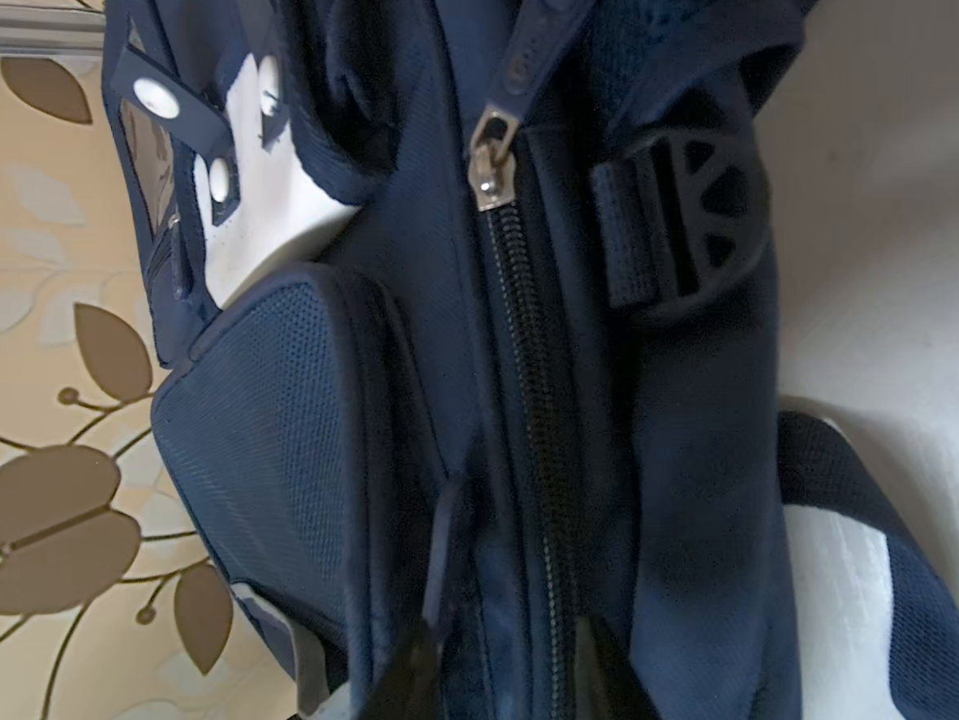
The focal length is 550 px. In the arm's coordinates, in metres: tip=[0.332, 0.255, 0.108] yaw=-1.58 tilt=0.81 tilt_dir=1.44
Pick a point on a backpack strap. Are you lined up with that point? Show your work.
Backpack strap: at (923, 669)
Going straight down, the gripper lands at: (548, 610)
Gap right in the image ≈ 0.052 m
Gap up in the image ≈ -0.038 m
Image right, in the arm's axes = (cos(yaw), sin(yaw)) = (cos(-1.58), sin(-1.58)) = (-0.009, -1.000)
Image up, in the arm's axes = (-sin(yaw), cos(yaw)) = (1.000, -0.009)
Move = gap right × image right + gap up × image up = 0.052 × (-0.009, -1.000) + (-0.038) × (1.000, -0.009) = (-0.038, -0.052) m
Target = tip + move = (0.332, 0.255) + (-0.038, -0.052) = (0.294, 0.203) m
Length of the move = √((-0.038)² + (-0.052)²) = 0.064 m
Lined up (within 0.02 m)? 0.064 ≥ 0.02, so no
